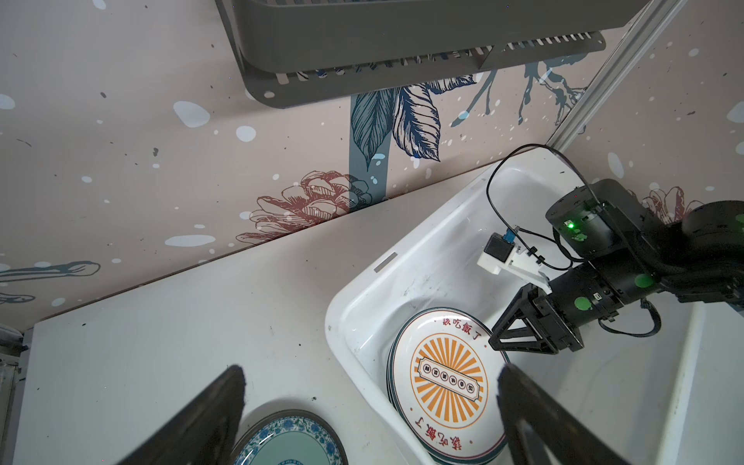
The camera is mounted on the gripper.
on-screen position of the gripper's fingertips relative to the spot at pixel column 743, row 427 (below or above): above
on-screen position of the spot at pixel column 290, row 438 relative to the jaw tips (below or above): below
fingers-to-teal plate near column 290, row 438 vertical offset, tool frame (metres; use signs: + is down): 0.284
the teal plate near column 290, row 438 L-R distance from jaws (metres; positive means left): 0.098
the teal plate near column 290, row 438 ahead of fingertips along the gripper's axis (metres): 0.123
